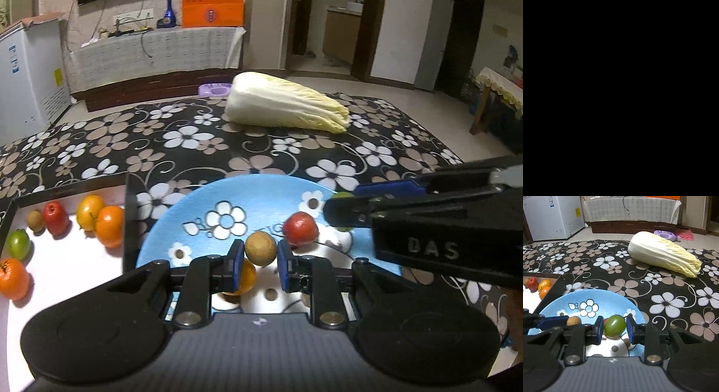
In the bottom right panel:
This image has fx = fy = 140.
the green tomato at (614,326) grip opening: 2.6 cm
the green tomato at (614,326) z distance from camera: 13.3 cm
